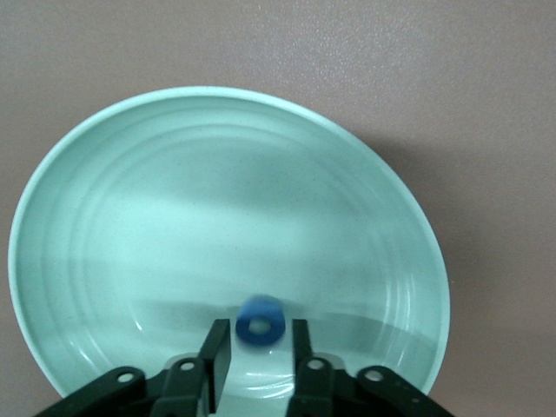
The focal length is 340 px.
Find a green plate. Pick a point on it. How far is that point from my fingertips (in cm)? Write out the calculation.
Where the fingertips would meet: at (259, 339), depth: about 16.4 cm
Green plate: at (192, 200), depth: about 15.5 cm
Ahead = object depth - fingertip depth = 15.5 - 16.4 = -0.9 cm
Right of the fingertips: about -3.0 cm
Down from the fingertips: about -6.8 cm
Total distance = sqrt(ahead^2 + right^2 + down^2) = sqrt((-0.9)^2 + (-3.0)^2 + (-6.8)^2) = 7.5 cm
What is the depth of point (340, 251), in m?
0.152
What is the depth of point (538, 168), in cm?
14.2
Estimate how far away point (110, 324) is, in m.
0.176
